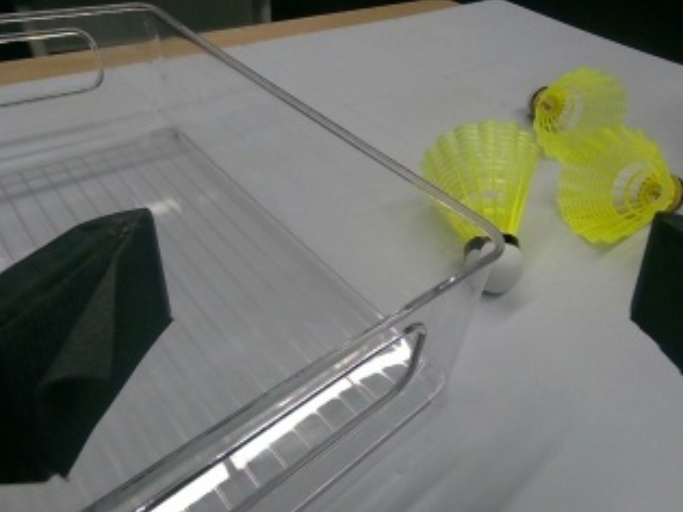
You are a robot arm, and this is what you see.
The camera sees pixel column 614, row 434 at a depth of 17.4 cm.
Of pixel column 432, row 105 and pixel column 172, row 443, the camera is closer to pixel column 172, row 443.
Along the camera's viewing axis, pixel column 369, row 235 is 19.9 cm out.
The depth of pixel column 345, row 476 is 15.9 cm.
